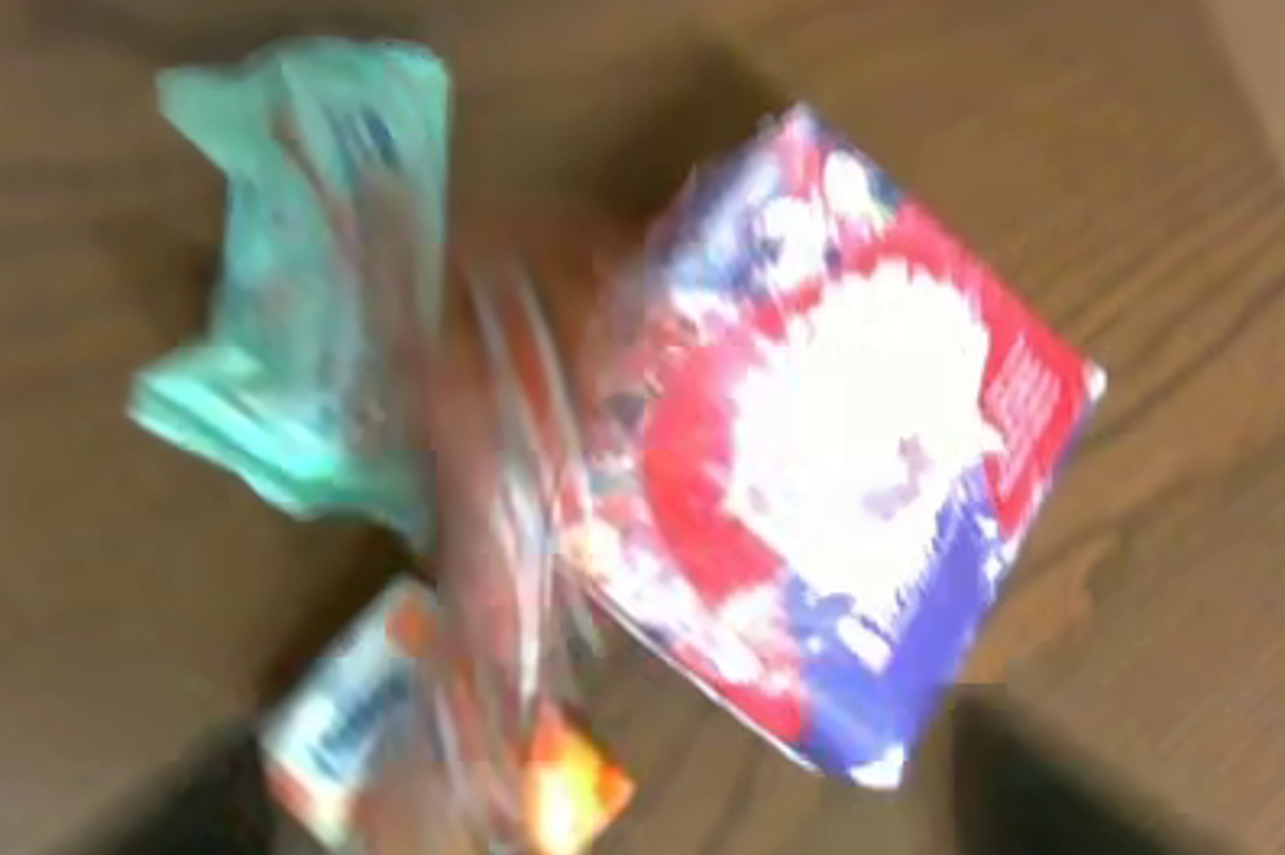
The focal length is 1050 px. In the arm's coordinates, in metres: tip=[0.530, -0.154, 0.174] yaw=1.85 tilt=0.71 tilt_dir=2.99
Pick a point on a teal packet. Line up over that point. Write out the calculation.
Teal packet: at (312, 283)
Spot straight below the gripper: (358, 696)
Offset right in the picture ≈ -0.016 m
Offset up in the picture ≈ 0.087 m
Picture right, in the arm's axes = (cos(yaw), sin(yaw)) = (cos(1.85), sin(1.85)) = (-0.276, 0.961)
Picture up, in the arm's axes = (-sin(yaw), cos(yaw)) = (-0.961, -0.276)
Move = offset right · picture right + offset up · picture up = -0.016 · (-0.276, 0.961) + 0.087 · (-0.961, -0.276) = (-0.079, -0.039) m
Goal = tip + move = (0.530, -0.154) + (-0.079, -0.039) = (0.451, -0.193) m
Length of the move = √((-0.079)² + (-0.039)²) = 0.088 m
Lined up before the move (within 0.02 m)? 0.088 ≥ 0.02, so no
